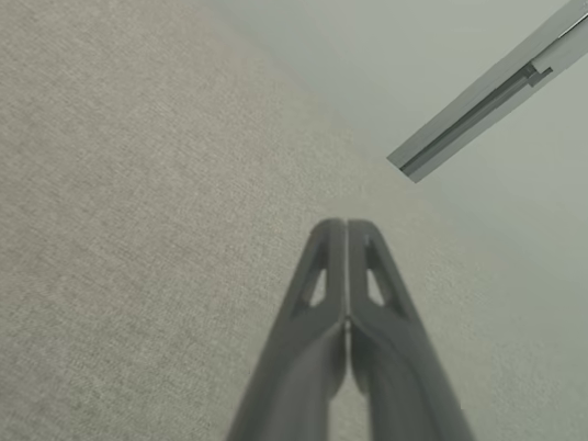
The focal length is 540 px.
> Estimate the distance from the camera to the point at (181, 402).
(1) 141 millimeters
(2) 277 millimeters
(3) 197 millimeters
3
> How much farther away does the point at (349, 203) sit than the point at (85, 326)?
(1) 110 millimeters
(2) 169 millimeters
2
> how far away is the point at (479, 109) from the camera in this shot
(1) 1188 millimeters
(2) 749 millimeters
2
> Quick one: depth of the point at (586, 302)?
(1) 492 millimeters
(2) 915 millimeters
2
> Could you estimate how far the point at (416, 21) is from the camera?
(1) 678 millimeters
(2) 328 millimeters
1
> please estimate depth for the point at (449, 158)
(1) 799 millimeters
(2) 4692 millimeters
(3) 1442 millimeters
(4) 2601 millimeters
1
